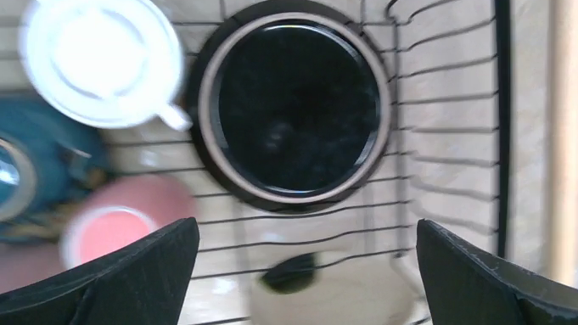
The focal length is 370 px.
gripper to the dark plate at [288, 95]: go left or go right? Horizontally, the dark plate is offset from the gripper to the left.
Operator check: the white cup at [100, 48] left or right of TCP? In the photo, the white cup at [100, 48] is found to the left of the gripper.
Forward gap along the tool axis between gripper tips and the white cup at [100, 48]? Measured along the approach axis, the fingertips are short of the white cup at [100, 48] by 15.5 centimetres.
